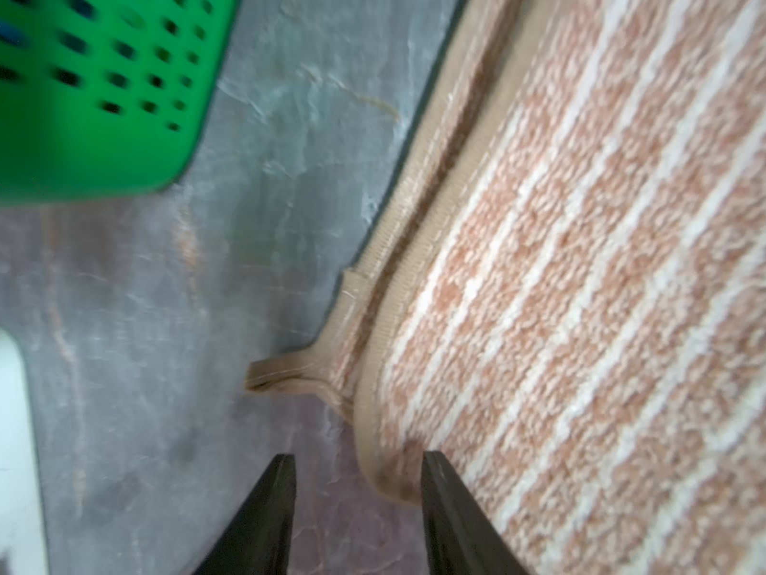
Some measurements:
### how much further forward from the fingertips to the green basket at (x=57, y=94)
roughly 29 millimeters

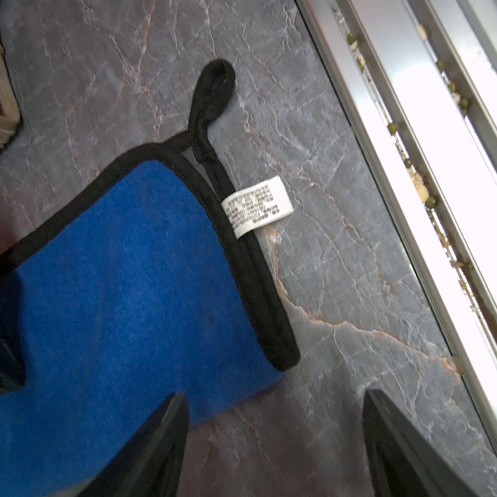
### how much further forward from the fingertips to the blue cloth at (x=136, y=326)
roughly 60 millimeters

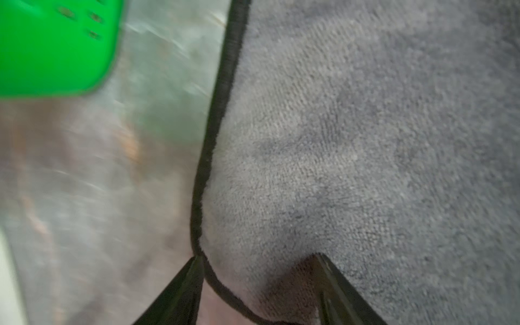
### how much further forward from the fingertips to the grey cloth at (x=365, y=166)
roughly 7 millimeters

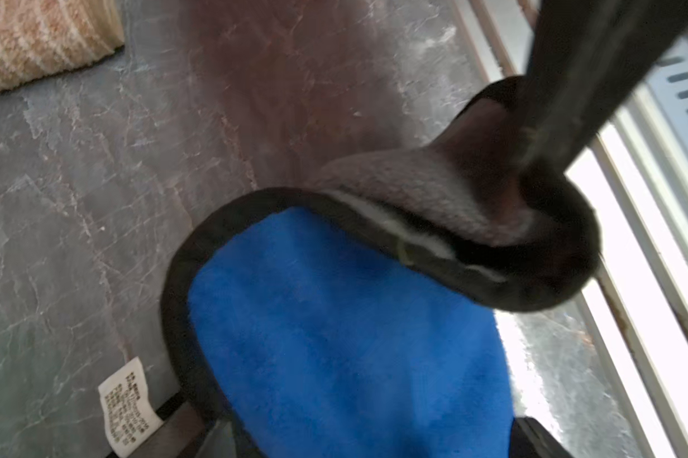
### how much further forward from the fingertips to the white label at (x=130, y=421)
roughly 51 millimeters

